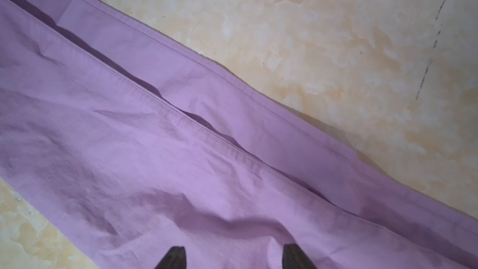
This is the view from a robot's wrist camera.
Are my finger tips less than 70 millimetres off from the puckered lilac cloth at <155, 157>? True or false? False
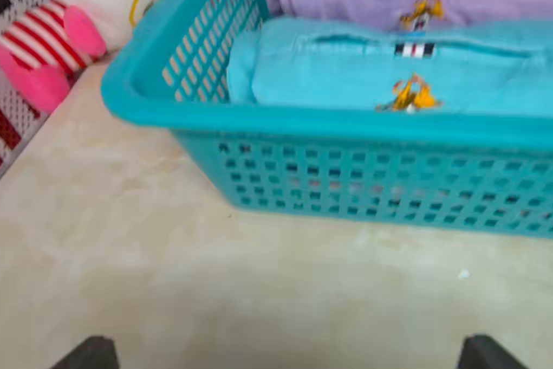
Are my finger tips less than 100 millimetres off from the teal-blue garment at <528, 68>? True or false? False
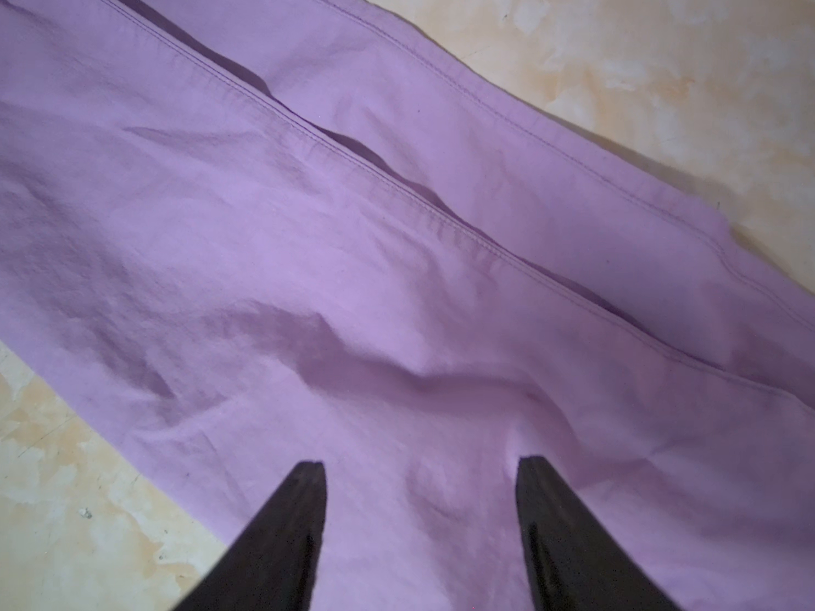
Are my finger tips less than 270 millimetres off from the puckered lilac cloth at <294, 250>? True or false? True
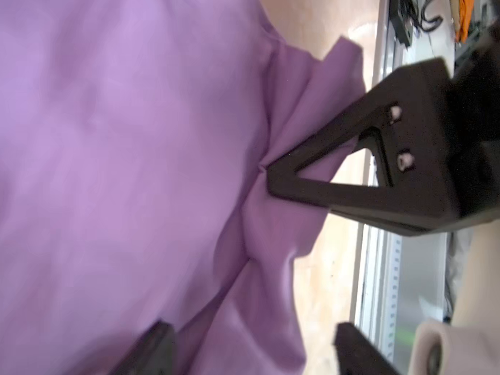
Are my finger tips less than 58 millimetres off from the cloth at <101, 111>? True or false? False
